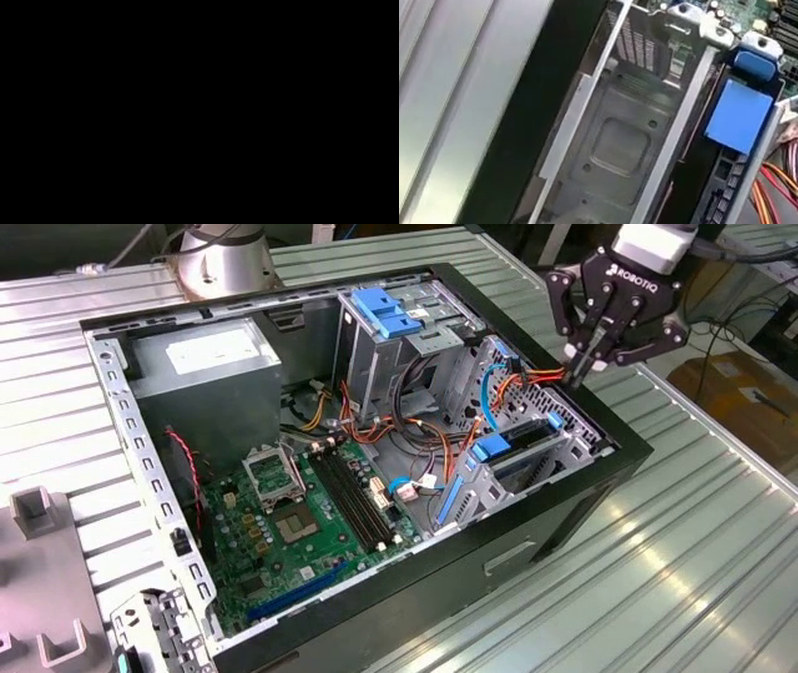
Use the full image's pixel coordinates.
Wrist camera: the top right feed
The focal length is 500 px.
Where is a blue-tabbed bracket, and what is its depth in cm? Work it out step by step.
Location: (740, 112)
Opposite edges: (724, 145), (751, 88)
Size in pixels = √((751 − 724)² + (145 − 88)²) = 63 px
Physical size ≈ 2.6 cm
Distance from the camera = focal length × physical size / size in pixels = 500 × 2.6 / 63 = 20.6 cm
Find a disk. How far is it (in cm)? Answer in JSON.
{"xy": [694, 210], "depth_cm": 21.1}
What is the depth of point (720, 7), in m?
0.350
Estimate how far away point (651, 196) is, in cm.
21.1
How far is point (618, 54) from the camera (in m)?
0.336
